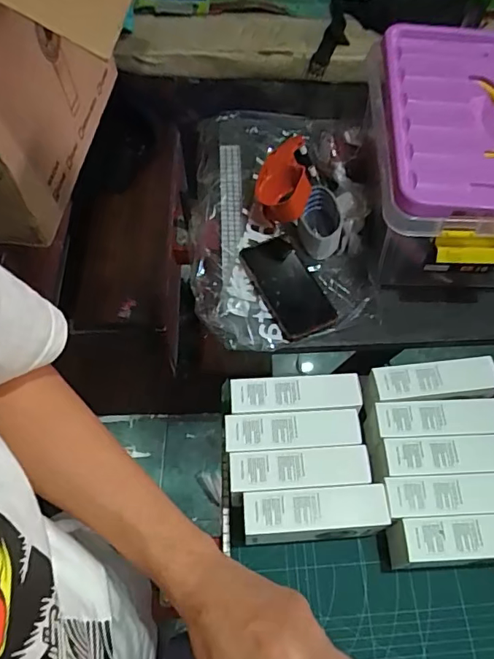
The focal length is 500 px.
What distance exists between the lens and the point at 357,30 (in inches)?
51.61

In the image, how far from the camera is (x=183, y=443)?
59.71 inches

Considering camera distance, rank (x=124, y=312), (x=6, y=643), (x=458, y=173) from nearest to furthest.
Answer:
1. (x=6, y=643)
2. (x=458, y=173)
3. (x=124, y=312)

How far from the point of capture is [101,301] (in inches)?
47.18

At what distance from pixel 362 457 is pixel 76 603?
0.292 metres

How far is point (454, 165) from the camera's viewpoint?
61.5 cm

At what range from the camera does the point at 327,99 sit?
136.2 cm

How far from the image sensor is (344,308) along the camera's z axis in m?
0.694

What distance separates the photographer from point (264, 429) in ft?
1.707

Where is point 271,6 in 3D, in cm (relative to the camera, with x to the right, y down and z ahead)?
(7.1, -86.9, 141.4)

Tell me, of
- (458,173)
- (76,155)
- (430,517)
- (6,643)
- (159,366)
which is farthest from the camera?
(159,366)

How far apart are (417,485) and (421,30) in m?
0.648

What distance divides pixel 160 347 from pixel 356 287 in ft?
2.079

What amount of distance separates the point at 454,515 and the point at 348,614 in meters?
0.150

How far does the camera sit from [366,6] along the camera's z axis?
1416 millimetres

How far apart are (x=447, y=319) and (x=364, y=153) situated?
29.1 centimetres

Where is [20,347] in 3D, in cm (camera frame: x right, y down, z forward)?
(-15.0, 1.3, 34.0)

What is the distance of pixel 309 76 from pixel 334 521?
1189 millimetres

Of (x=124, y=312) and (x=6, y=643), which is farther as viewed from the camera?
(x=124, y=312)

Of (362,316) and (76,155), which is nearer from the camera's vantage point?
(362,316)

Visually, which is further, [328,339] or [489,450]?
[328,339]

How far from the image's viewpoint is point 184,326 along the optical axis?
167.5 centimetres

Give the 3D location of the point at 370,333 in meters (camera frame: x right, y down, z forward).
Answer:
(0.172, 0.006, 0.683)
